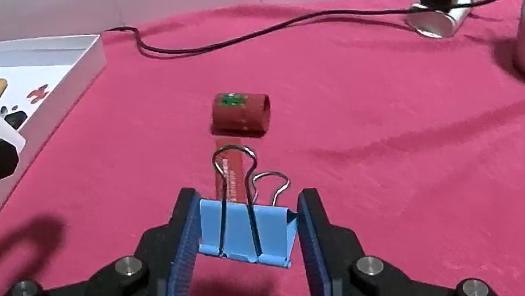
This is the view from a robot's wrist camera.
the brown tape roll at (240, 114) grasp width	4.4 centimetres
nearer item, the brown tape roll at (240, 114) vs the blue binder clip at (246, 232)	The blue binder clip
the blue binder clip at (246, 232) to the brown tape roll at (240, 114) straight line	15.9 centimetres
